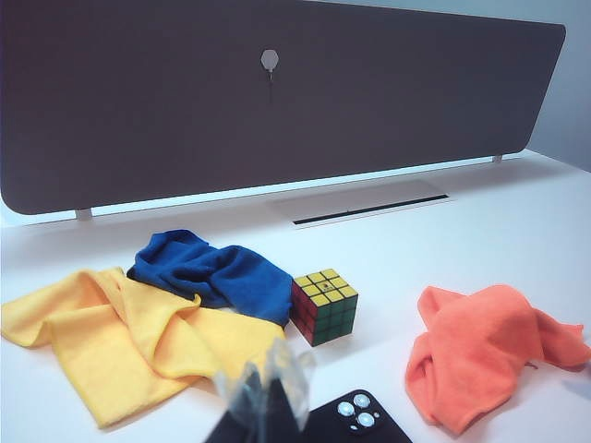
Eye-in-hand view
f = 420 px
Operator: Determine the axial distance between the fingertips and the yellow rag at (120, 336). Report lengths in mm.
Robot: 274
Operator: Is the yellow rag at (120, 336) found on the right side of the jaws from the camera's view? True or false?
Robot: False.
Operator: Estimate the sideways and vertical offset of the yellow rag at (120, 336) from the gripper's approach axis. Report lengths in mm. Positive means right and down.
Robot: (-192, 250)
